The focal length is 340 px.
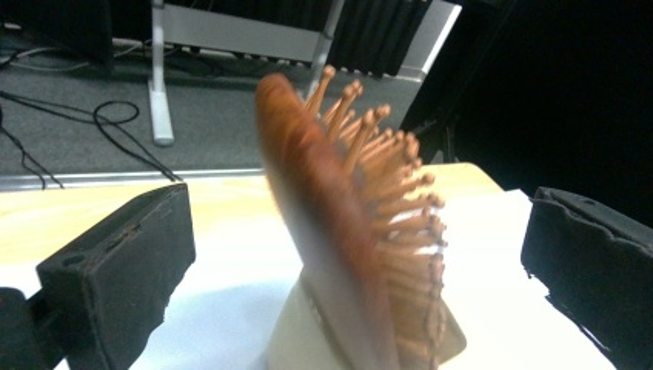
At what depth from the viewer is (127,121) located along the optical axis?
1.345 metres

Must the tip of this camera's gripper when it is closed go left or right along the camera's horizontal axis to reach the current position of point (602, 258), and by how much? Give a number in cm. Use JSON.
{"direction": "right", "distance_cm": 4.6}

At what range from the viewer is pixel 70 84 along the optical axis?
1.400 m

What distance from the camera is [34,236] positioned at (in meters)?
0.265

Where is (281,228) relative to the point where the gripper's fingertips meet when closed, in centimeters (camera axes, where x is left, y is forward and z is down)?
(5.6, 22.8, 3.7)

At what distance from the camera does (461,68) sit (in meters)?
1.305

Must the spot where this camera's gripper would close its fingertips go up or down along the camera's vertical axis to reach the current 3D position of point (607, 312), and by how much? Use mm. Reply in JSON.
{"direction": "down", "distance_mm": 18}

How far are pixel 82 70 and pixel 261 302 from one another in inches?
67.65

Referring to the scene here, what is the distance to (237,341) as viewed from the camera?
24.8cm

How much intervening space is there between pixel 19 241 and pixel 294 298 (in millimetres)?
236

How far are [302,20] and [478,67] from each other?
949 mm

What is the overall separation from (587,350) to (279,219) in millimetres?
352

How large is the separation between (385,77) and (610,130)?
1658 mm

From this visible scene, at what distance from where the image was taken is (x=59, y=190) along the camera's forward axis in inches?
12.35

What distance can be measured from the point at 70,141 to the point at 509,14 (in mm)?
1618

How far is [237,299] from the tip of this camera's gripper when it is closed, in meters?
0.198

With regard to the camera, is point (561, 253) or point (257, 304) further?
point (257, 304)

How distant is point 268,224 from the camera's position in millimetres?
343

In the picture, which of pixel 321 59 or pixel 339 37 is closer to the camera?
pixel 321 59

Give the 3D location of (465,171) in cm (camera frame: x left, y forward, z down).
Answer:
(-24.4, 58.5, -2.4)

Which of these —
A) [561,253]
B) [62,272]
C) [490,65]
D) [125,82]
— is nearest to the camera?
[62,272]

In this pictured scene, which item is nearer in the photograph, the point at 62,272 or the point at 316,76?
the point at 62,272

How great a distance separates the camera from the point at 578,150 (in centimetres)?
103.3

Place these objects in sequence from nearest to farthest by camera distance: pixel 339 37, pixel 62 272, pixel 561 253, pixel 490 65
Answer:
pixel 62 272 → pixel 561 253 → pixel 490 65 → pixel 339 37

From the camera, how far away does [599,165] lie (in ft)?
3.227

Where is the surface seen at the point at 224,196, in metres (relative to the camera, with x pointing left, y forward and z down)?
(0.113, 0.368, 0.012)

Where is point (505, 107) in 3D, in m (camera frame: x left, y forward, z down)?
(-0.663, 1.231, -0.290)
